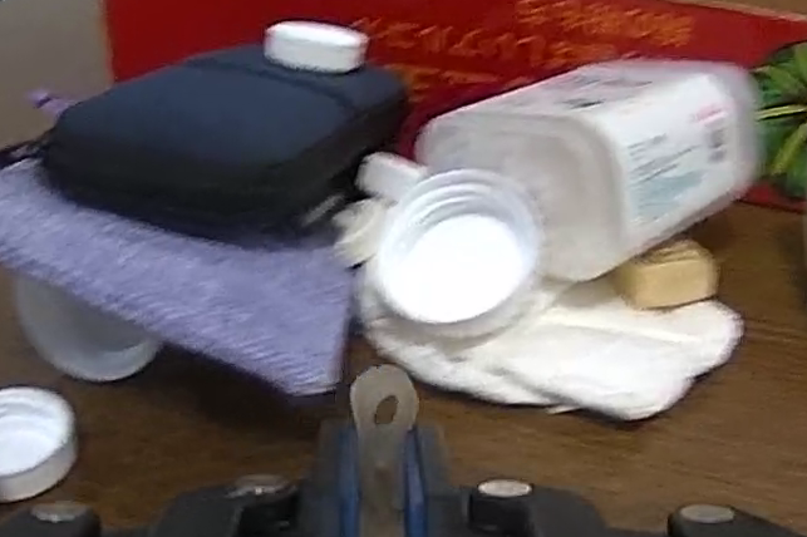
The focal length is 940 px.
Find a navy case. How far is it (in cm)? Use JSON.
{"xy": [226, 142], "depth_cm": 22.3}
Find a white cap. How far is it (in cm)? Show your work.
Pixel: (310, 47)
Edges: (266, 39), (366, 54)
Apparent span = √((366 − 266)² + (54 − 39)²) = 101 px
Actual span ≈ 3.2 cm
Depth = focal length × actual span ÷ apparent span = 940 × 3.2 ÷ 101 = 29.8 cm
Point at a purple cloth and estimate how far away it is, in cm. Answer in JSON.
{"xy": [261, 306], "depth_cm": 20.3}
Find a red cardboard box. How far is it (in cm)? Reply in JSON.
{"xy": [534, 11], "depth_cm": 31.1}
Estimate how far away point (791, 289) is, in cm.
26.6
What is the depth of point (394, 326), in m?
0.228
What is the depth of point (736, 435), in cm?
20.9
